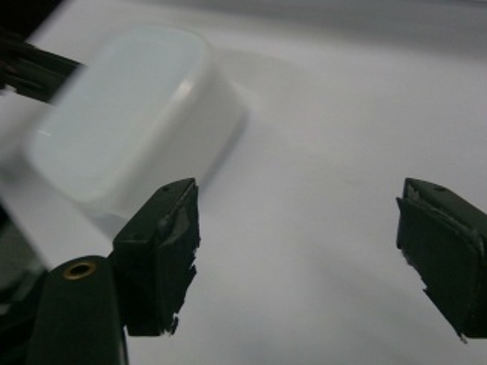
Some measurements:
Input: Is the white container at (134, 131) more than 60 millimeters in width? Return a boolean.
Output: true
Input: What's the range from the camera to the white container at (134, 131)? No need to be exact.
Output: 19 centimeters
